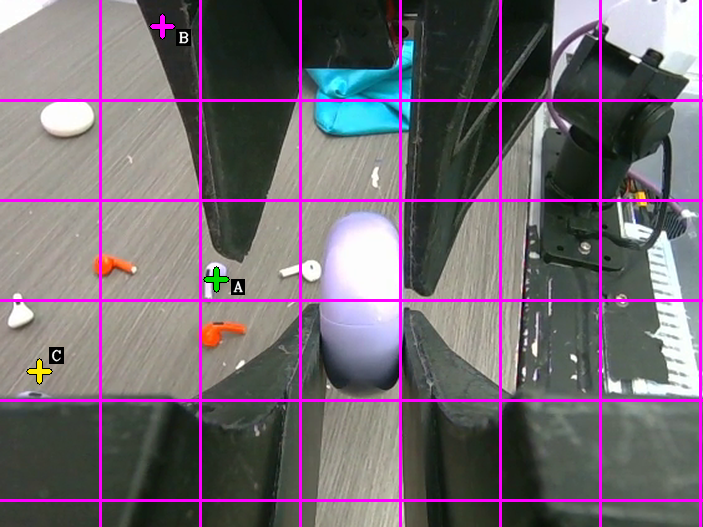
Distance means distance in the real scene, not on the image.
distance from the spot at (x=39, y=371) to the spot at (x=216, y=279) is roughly 13.5 cm
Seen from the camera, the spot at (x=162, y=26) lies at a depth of 12.8 cm.
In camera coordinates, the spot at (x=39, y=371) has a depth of 34.1 cm.
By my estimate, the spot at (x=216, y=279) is 39.1 cm from the camera.
